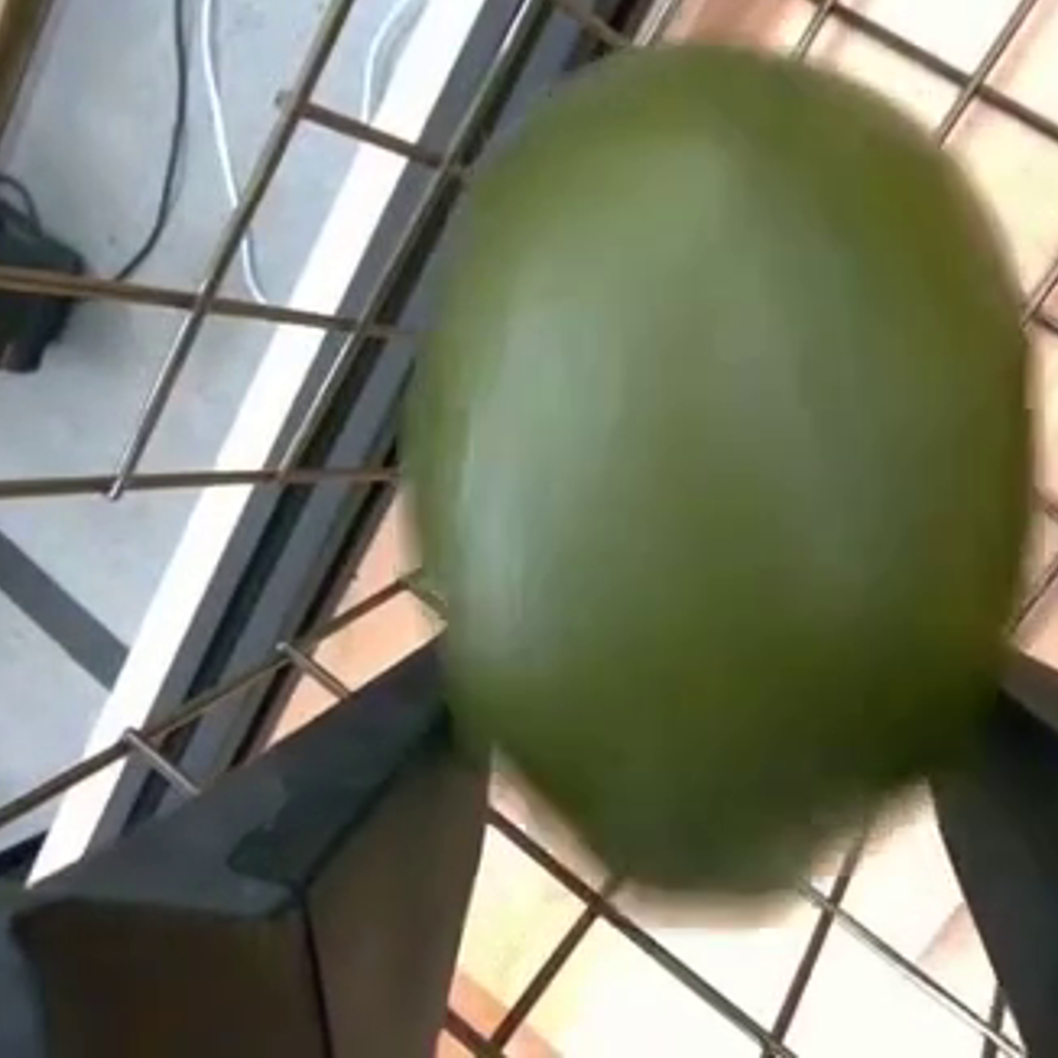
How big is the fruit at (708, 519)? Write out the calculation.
Actual size ~ 5.9 cm
Edges: (648, 883), (784, 63)
Apparent size = sqrt((784 - 648)**2 + (883 - 63)**2) = 831 px
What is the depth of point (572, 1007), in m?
0.219
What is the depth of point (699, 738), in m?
0.071
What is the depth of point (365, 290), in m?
0.197
